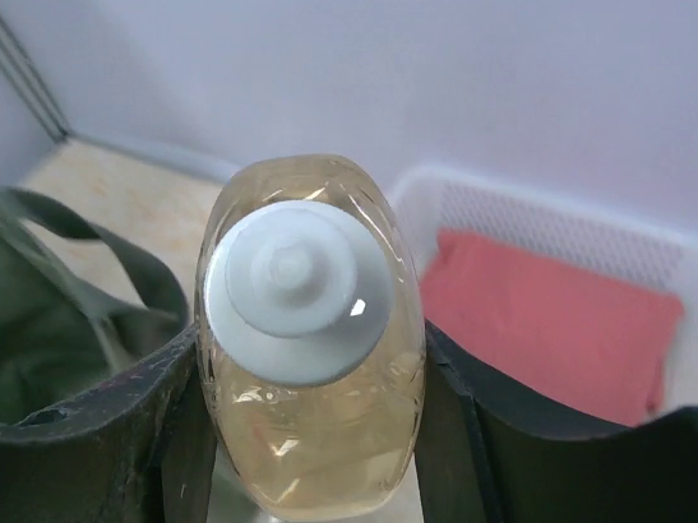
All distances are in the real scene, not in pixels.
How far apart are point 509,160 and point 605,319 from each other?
0.19 meters

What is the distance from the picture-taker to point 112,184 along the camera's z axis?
76.9cm

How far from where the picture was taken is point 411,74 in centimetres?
49.5

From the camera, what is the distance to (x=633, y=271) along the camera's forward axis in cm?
53.7

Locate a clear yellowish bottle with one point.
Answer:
(308, 337)

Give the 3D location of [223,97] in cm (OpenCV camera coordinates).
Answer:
(-16.6, -21.7, 65.1)

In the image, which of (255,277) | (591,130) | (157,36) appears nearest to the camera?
(255,277)

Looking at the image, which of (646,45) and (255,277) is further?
(646,45)

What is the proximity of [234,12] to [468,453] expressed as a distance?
55.9 centimetres

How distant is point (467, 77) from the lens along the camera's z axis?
1.545 ft

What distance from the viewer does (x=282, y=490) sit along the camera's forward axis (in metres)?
0.11

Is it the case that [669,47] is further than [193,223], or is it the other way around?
[193,223]

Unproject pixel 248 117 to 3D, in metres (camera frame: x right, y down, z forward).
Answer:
(-0.135, -0.192, 0.661)

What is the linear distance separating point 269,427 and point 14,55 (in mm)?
914

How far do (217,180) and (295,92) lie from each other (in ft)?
0.76

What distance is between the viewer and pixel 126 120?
31.49 inches

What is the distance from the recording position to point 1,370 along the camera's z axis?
0.42m

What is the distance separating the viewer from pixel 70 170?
799 mm
